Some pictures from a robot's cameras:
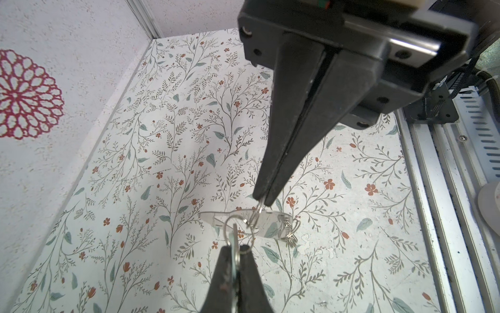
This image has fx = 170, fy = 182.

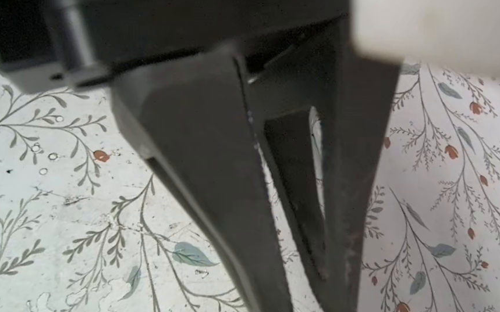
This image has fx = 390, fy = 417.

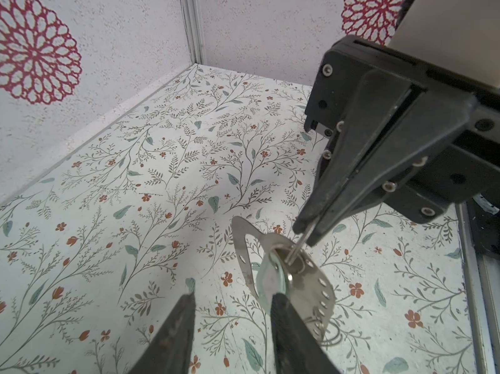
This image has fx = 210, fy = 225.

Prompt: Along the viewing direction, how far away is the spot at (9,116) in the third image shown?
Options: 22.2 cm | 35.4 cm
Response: 35.4 cm

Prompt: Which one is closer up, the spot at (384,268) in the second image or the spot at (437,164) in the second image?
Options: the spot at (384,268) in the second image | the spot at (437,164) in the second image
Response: the spot at (384,268) in the second image

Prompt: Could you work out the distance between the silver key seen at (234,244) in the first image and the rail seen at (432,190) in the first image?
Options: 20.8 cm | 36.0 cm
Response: 36.0 cm

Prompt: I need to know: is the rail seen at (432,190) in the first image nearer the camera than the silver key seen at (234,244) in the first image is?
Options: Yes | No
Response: No

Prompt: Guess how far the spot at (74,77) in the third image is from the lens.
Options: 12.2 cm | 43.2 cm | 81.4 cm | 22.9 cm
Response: 43.2 cm

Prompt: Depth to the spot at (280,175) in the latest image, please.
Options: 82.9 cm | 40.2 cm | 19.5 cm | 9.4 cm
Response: 40.2 cm

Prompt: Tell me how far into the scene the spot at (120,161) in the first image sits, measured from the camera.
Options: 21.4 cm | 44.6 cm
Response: 44.6 cm

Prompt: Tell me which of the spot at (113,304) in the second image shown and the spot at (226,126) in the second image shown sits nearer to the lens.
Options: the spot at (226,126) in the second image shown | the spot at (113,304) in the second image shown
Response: the spot at (226,126) in the second image shown

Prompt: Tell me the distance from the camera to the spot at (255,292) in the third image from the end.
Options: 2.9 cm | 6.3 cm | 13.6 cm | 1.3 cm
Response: 6.3 cm

